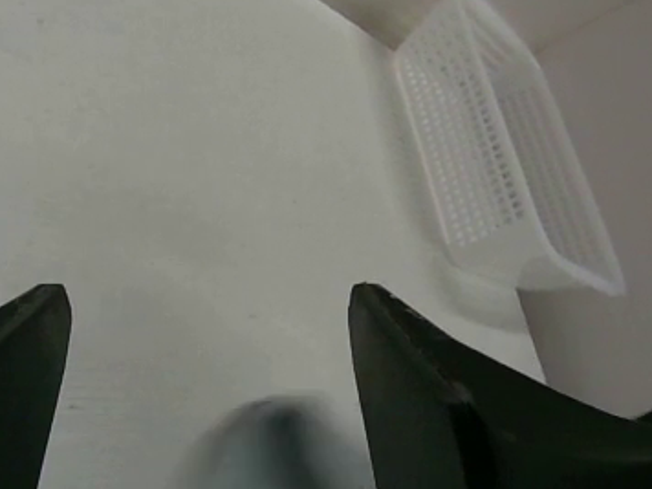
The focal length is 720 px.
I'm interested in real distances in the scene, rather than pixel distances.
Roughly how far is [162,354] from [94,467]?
0.256 ft

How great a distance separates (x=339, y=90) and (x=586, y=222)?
1.214 ft

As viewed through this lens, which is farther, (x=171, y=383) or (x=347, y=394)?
(x=347, y=394)

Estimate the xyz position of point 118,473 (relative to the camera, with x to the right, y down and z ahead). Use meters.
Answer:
(-0.101, 0.112, 0.340)

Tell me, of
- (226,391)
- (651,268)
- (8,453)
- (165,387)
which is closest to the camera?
(8,453)

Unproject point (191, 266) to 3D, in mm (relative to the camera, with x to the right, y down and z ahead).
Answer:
(-84, 14, 436)

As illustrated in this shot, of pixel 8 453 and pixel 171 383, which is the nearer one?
pixel 8 453

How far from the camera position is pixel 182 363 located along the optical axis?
40.0 centimetres

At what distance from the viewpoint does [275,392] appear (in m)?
0.456

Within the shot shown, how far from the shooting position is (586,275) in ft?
2.491

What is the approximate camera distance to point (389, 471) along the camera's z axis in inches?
4.67

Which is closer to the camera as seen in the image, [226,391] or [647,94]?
[226,391]

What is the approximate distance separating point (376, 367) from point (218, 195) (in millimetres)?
370

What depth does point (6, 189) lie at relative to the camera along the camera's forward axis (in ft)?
1.131

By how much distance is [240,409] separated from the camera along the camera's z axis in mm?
425

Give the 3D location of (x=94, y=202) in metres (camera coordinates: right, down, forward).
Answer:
(-0.131, -0.024, 0.390)

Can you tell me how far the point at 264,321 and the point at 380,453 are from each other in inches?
13.87

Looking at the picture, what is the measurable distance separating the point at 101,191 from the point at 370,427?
30.5 cm

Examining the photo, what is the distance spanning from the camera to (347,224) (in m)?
0.609

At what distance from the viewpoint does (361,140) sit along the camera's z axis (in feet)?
2.270

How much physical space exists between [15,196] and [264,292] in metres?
0.189

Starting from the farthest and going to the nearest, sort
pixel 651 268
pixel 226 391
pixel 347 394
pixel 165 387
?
1. pixel 651 268
2. pixel 347 394
3. pixel 226 391
4. pixel 165 387

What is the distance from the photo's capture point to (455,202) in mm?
749
